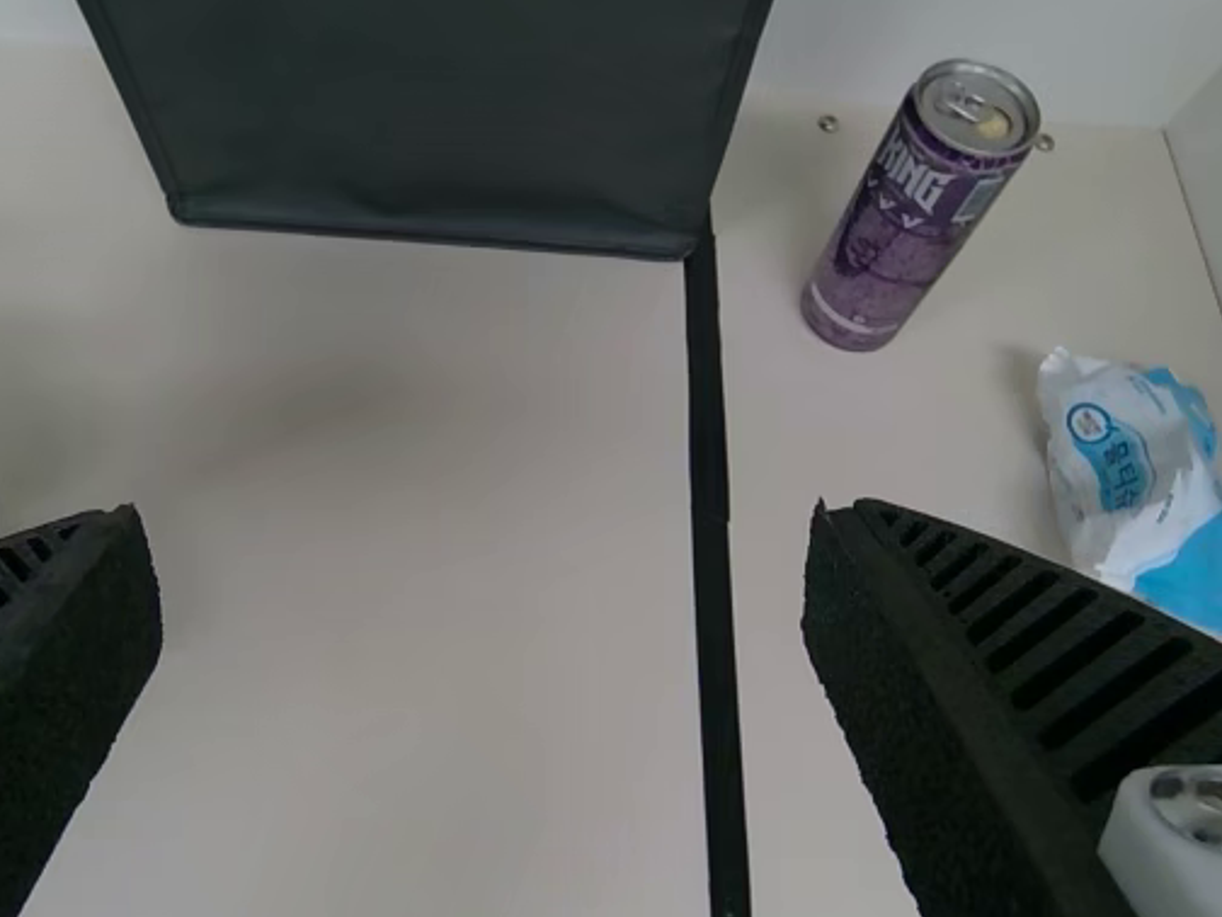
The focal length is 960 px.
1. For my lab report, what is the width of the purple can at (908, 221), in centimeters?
Approximately 5.5 cm.
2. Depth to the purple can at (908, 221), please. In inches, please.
Approximately 16.8 in.
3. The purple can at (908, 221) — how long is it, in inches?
Around 6.1 in, longest side.
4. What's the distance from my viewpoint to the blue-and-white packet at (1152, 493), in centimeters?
It's about 43.6 cm away.
